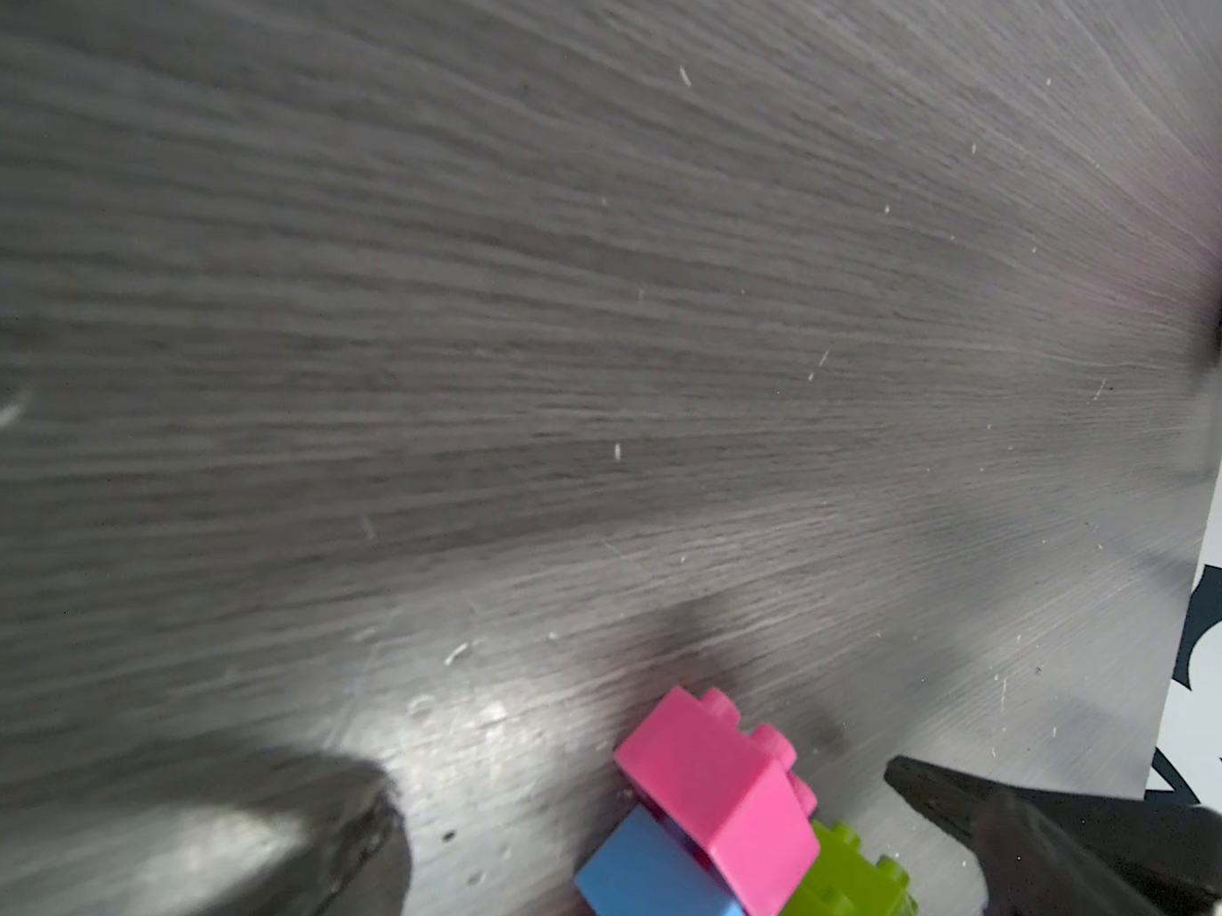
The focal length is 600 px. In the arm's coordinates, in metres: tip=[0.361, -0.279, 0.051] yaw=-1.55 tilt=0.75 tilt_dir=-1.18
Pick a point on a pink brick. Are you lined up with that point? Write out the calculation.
Pink brick: pixel (715, 778)
Going straight down, the gripper lands at: (576, 752)
Error right in the image ≈ 0.015 m
Error up in the image ≈ 0.000 m
Image right, in the arm's axes = (cos(yaw), sin(yaw)) = (cos(-1.55), sin(-1.55)) = (0.021, -1.000)
Image up, in the arm's axes = (-sin(yaw), cos(yaw)) = (1.000, 0.021)
Move = error right × image right + error up × image up = 0.015 × (0.021, -1.000) + 0.000 × (1.000, 0.021) = (0.000, -0.015) m
New position = tip + move = (0.361, -0.279) + (0.000, -0.015) = (0.361, -0.294) m
Distance to move = √(0.000² + (-0.015)²) = 0.015 m
Lined up (within 0.02 m)? 0.015 < 0.02, so yes
